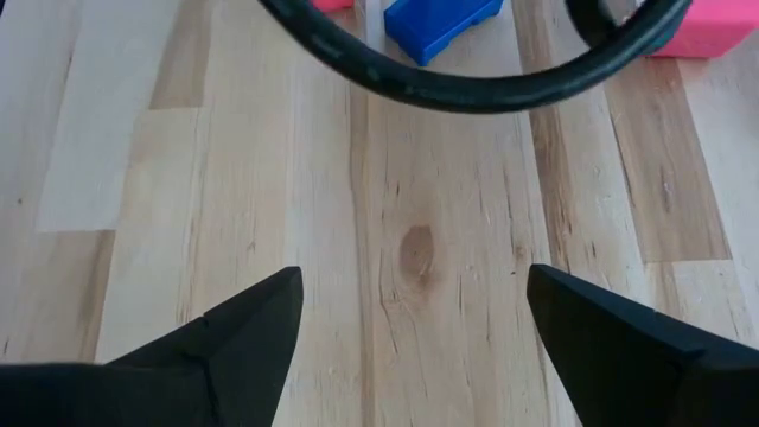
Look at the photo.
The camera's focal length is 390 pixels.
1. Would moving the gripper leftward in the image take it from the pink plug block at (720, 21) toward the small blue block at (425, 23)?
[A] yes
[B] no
A
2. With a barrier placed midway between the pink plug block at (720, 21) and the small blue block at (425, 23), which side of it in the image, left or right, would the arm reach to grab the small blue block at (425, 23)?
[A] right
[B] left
B
